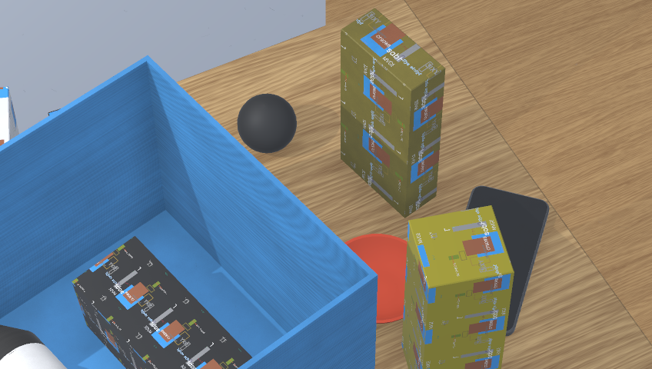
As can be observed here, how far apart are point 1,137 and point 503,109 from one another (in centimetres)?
137.5

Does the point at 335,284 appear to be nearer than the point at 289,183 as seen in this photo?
Yes

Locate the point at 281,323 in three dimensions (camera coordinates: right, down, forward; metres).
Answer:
(-0.041, 0.126, 1.669)

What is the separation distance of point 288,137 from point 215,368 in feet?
0.985

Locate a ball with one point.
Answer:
(267, 123)

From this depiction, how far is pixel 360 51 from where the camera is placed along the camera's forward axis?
163.3cm

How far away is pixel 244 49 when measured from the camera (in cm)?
219.7

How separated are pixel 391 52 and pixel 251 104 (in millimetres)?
196

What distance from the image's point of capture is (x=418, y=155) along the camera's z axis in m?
1.686

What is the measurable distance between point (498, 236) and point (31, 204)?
16.14 inches

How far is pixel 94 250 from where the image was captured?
171.6 cm

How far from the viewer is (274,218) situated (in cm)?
154.2

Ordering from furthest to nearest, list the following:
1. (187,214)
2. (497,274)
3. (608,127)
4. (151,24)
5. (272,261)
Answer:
(608,127)
(151,24)
(187,214)
(272,261)
(497,274)

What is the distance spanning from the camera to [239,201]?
1585 mm

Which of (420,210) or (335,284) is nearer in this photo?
(335,284)

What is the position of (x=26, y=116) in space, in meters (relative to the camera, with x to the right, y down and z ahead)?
(-0.342, -0.078, 2.103)

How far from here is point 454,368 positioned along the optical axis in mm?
1579

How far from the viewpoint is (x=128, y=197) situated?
5.566 feet
